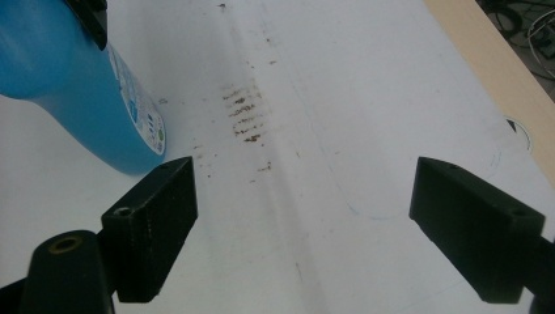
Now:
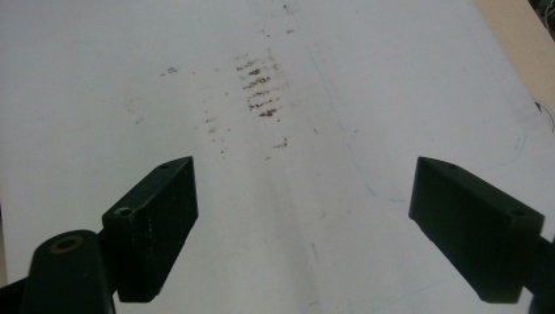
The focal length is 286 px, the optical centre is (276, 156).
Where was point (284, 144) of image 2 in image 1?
[268, 167]
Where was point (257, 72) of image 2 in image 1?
[242, 101]
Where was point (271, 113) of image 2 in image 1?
[255, 138]
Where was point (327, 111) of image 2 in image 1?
[309, 135]
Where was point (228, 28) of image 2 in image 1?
[215, 61]
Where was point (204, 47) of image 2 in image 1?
[193, 79]
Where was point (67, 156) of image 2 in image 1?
[62, 184]
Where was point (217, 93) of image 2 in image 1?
[205, 121]
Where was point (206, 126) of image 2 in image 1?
[194, 152]
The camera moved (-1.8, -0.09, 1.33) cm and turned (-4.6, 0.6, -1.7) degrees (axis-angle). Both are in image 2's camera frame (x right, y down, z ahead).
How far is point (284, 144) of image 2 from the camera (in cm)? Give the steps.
Match in image 1: (268, 167)
Lens distortion: small
With the camera's turn undone = (268, 167) rotated by (4.6, -0.6, 1.7) degrees = (265, 144)
Disparity in x = 265 − 284 = -19 px
Pixels from centre = 265 − 276 = -11 px
Depth = (focal length × move right − pixels from centre × move ahead) ÷ disparity = (286 × (-1.8) − (-11) × 1.33) ÷ (-19) = (-514.8 − (-14.63)) ÷ (-19) = -500.17 ÷ (-19) = 26.3 cm
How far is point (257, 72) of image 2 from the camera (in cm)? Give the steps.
Match in image 1: (242, 101)
Lens distortion: small
With the camera's turn undone = (242, 101) rotated by (4.6, -0.6, 1.7) degrees = (240, 76)
Disparity in x = 240 − 257 = -17 px
Pixels from centre = 240 − 276 = -36 px
Depth = (focal length × move right − pixels from centre × move ahead) ÷ disparity = (286 × (-1.8) − (-36) × 1.33) ÷ (-17) = (-514.8 − (-47.88)) ÷ (-17) = -466.92 ÷ (-17) = 27.5 cm
